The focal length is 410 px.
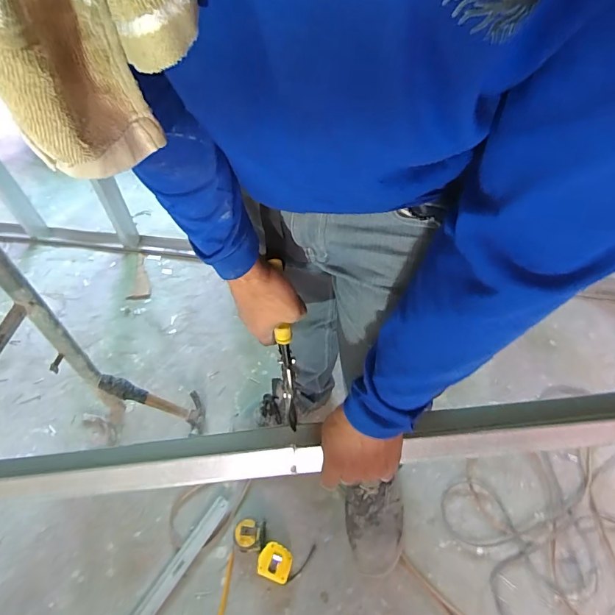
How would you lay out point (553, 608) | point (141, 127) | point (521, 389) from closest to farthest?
point (141, 127)
point (553, 608)
point (521, 389)

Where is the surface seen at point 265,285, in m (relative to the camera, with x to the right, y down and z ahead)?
(-0.046, -0.024, 0.452)

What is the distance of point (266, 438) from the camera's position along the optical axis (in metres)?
0.561

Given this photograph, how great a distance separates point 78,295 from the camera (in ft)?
4.618

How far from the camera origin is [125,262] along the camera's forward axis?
1489 mm

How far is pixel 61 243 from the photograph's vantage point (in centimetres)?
153.7

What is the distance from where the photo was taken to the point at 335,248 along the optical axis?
0.436 meters

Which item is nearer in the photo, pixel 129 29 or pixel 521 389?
pixel 129 29

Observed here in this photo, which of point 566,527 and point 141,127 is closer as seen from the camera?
point 141,127

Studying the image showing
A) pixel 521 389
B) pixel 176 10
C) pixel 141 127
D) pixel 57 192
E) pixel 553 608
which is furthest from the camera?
pixel 57 192

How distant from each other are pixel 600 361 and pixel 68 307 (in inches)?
65.46

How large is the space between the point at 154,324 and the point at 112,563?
0.659 metres

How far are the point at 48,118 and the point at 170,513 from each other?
3.276ft

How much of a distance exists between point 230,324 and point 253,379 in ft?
0.652

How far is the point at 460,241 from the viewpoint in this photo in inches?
10.52

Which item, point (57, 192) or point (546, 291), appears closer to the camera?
point (546, 291)

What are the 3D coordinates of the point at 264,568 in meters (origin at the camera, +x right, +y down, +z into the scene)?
(-0.091, 0.551, 0.865)

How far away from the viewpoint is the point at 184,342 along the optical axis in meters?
1.262

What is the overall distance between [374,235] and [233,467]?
0.329 m

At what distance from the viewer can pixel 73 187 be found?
172.5 centimetres

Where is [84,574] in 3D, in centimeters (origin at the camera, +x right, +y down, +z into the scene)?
(-49.6, 59.2, 90.9)

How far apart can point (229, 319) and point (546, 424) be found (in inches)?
37.96

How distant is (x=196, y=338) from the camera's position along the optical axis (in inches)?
49.79
